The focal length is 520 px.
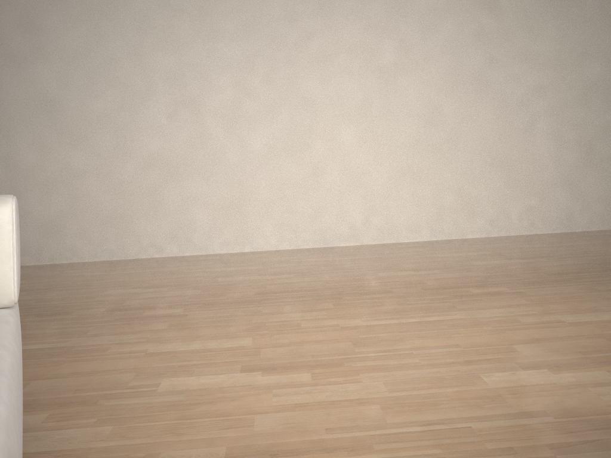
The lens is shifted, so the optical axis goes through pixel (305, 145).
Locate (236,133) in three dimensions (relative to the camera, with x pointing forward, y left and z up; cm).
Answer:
(410, 54, 9)

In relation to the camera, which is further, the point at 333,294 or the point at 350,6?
the point at 350,6

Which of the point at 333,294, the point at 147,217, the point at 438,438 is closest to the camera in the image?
the point at 438,438

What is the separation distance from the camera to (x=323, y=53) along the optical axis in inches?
164

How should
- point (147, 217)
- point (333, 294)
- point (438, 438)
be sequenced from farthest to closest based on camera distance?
point (147, 217), point (333, 294), point (438, 438)

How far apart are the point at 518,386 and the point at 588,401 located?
0.17 meters

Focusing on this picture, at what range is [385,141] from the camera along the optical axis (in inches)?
164

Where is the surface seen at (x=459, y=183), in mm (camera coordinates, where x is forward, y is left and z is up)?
(4178, -1233, -308)

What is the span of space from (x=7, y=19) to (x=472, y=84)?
3702mm

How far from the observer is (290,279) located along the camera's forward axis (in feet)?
9.57

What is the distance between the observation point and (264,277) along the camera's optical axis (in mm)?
3009

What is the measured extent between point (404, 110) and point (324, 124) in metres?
0.66

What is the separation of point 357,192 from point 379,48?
3.86 feet

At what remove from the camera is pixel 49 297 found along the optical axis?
2.77m

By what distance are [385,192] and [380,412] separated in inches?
115

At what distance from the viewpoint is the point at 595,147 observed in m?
4.26

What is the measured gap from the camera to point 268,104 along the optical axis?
4.13 meters

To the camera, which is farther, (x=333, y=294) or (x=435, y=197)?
(x=435, y=197)

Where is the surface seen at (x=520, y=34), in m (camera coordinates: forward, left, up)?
(4.28, -1.76, 0.91)

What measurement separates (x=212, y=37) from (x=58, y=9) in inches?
47.8

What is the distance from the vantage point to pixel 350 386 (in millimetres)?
1430

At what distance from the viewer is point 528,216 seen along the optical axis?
4196 millimetres
